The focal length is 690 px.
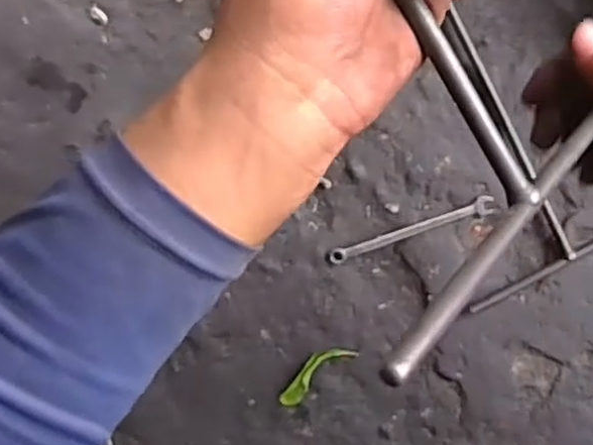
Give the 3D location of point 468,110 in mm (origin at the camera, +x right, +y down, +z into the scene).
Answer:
(63, -41, 245)

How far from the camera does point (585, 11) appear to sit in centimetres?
55.9

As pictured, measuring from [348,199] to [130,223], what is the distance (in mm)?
372

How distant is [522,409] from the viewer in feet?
1.979

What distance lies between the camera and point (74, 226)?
0.242 metres

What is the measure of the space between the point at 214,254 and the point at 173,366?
1.292ft

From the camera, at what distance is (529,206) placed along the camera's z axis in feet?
0.805

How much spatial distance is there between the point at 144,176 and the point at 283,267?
0.379 m

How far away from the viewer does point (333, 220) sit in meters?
0.599

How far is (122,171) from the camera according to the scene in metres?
0.237

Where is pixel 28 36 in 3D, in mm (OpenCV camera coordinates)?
(-208, -149, 587)

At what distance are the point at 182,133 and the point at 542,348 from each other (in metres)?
0.466

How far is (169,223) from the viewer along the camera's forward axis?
234 millimetres

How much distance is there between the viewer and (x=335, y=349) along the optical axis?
60.6 cm

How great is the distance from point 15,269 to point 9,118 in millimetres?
386

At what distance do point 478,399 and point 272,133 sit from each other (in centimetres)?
44.8

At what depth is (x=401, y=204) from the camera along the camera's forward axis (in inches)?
23.22

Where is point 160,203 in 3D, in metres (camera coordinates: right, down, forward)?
(-0.042, -0.007, 0.232)
